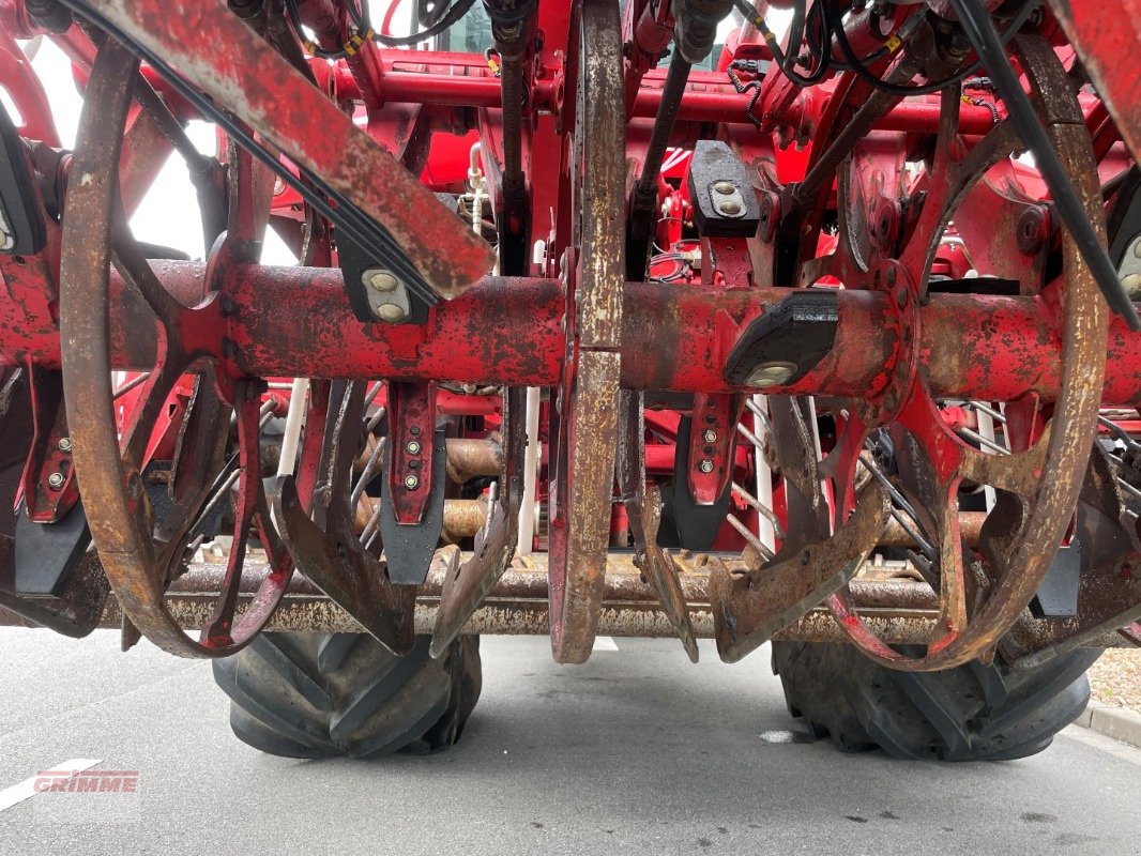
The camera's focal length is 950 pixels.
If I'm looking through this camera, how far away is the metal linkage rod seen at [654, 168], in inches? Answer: 44.5 in
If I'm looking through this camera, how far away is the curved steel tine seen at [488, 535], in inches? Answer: 46.8 in
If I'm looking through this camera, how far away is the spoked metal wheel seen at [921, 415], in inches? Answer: 38.3 in
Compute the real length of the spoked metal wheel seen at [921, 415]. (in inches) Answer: 26.3 in
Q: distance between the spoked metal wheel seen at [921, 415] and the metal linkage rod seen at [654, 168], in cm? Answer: 42.5 cm
